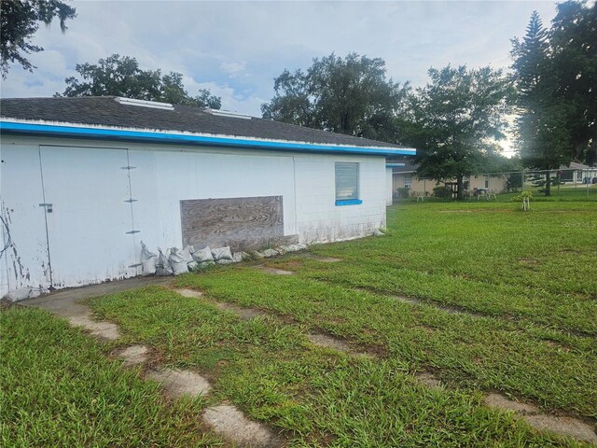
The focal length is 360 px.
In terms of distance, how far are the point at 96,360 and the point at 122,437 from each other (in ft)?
3.66

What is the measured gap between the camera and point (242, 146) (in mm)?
7293

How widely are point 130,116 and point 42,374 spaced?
507 cm

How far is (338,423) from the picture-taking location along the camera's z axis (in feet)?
6.76

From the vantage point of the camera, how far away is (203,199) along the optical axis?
6938mm

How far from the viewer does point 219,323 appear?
3703 millimetres

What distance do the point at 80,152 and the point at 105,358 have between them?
3.77 meters

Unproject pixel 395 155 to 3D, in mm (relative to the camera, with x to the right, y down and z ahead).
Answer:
(2876, -2023, 10656)

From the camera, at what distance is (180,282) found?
18.4 feet

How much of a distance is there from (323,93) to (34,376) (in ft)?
114

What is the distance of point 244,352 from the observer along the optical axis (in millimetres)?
3039

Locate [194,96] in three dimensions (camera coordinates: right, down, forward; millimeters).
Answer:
(-9666, -11834, 33562)

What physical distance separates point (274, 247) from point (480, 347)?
550 centimetres

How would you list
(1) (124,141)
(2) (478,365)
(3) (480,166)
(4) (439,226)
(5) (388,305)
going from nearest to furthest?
(2) (478,365), (5) (388,305), (1) (124,141), (4) (439,226), (3) (480,166)

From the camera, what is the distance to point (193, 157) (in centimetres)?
677

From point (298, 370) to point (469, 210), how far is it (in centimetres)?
1727

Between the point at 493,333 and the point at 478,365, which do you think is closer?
the point at 478,365

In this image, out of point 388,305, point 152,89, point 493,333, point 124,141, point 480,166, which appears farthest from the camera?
point 152,89

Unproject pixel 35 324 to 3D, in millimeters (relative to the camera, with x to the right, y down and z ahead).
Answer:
(-2718, 1038, 3738)

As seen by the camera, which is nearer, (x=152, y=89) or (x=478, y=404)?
(x=478, y=404)

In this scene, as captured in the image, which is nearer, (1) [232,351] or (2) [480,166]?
(1) [232,351]

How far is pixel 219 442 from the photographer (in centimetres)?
197

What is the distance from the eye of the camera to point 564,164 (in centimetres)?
2877
